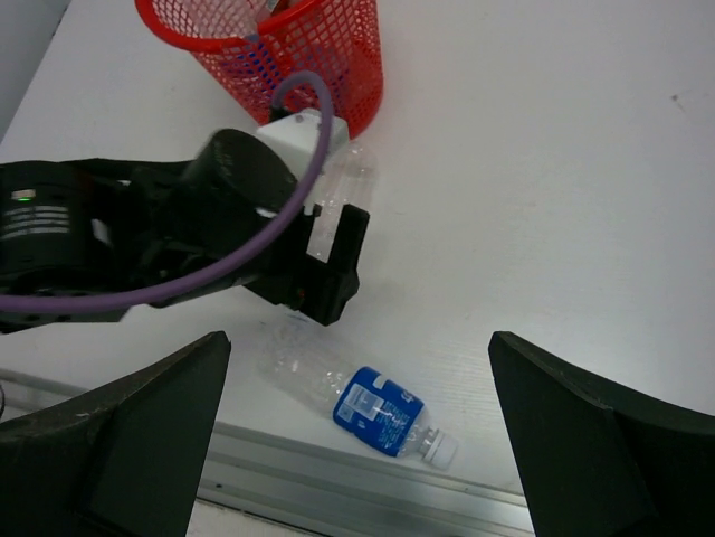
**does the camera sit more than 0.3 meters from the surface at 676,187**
yes

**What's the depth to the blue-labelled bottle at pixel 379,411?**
0.39 meters or so.

